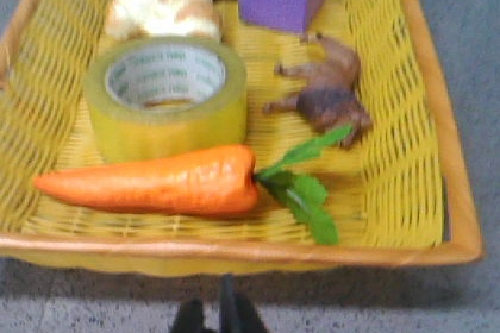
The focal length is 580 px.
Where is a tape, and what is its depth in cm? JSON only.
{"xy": [163, 95], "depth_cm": 44.5}
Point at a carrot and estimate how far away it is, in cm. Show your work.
Pixel: (207, 181)
Edge pixels: (56, 197), (253, 177)
Apparent span = √((253 - 56)² + (197 - 177)²) = 198 px
True span ≈ 12.2 cm
Distance from the camera = focal length · true span / apparent span = 580 · 12.2 / 198 = 35.7 cm
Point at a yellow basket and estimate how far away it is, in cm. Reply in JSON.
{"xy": [401, 205], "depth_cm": 33.6}
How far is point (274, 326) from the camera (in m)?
0.327
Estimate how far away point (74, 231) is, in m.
0.361
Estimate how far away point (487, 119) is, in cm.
44.0
